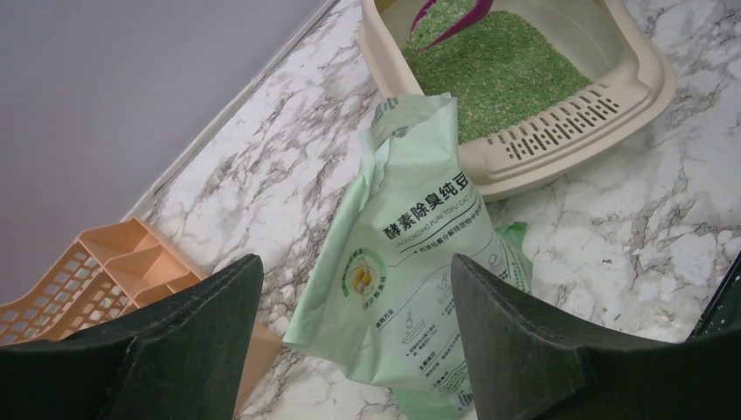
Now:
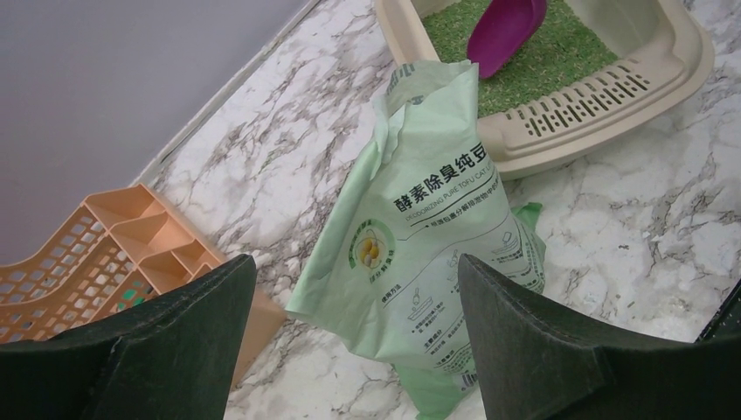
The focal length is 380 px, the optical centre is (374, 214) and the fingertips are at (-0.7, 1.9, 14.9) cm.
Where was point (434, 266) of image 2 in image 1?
[425, 290]
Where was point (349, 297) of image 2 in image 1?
[344, 325]
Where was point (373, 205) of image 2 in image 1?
[363, 235]
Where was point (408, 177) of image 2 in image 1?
[395, 206]
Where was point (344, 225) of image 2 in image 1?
[337, 255]
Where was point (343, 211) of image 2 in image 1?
[335, 241]
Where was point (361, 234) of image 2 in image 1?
[353, 263]
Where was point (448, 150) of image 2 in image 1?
[432, 180]
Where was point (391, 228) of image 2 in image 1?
[381, 256]
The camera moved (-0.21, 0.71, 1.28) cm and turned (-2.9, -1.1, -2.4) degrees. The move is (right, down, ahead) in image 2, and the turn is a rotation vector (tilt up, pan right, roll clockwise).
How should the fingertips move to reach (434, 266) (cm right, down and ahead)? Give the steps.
In image 1: (425, 290)
Lens distortion: small
Corrected for the turn = (425, 290) rotated by (2.9, 1.1, 2.4) degrees = (429, 273)
Disparity in y = 273 - 266 = 7 px, too small to triangulate
Depth by eye ≈ 29.9 cm
Right of the camera = (x - centre x) * depth / focal length = (434 - 374) * 29.9 / 380 = 4.7 cm
Down from the camera = (y - centre y) * depth / focal length = (266 - 214) * 29.9 / 380 = 4.1 cm
Offset = (right, down, depth) - fingertips = (4.7, 4.1, 29.9) - (-0.7, 1.9, 14.9) = (5.4, 2.2, 15.0) cm
Between the fingers? no
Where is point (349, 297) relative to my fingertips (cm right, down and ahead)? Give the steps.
In image 1: (344, 325)
Lens distortion: small
Corrected for the turn = (344, 325) rotated by (2.9, 1.1, 2.4) degrees = (348, 303)
Disparity in y = 303 - 297 = 6 px, too small to triangulate
Depth by eye ≈ 25.9 cm
Right of the camera = (x - centre x) * depth / focal length = (349 - 374) * 25.9 / 380 = -1.7 cm
Down from the camera = (y - centre y) * depth / focal length = (297 - 214) * 25.9 / 380 = 5.7 cm
Offset = (right, down, depth) - fingertips = (-1.7, 5.7, 25.9) - (-0.7, 1.9, 14.9) = (-1.0, 3.8, 11.0) cm
Between the fingers? no
